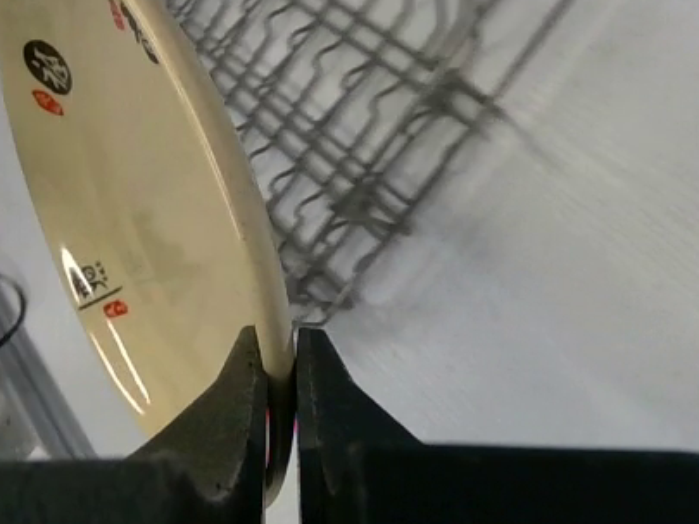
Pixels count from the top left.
Q: From where this photo was taken, how far away is point (47,112)? Answer in a sentence.
A: It's 19.9 cm away.
Q: I need to know which is nearer the camera, point (194,273) or point (435,395). Answer in a sentence.
A: Point (194,273) is closer.
Q: Check: point (546,411) nearer than 20 cm to camera? Return a boolean.
A: false
Q: Farther one, point (677,199) or point (380,302)? Answer in a sentence.
A: Point (380,302) is farther.
Q: Tell me the distance from the viewpoint to point (672,316). Tell me briefly.
A: Around 33.3 cm.
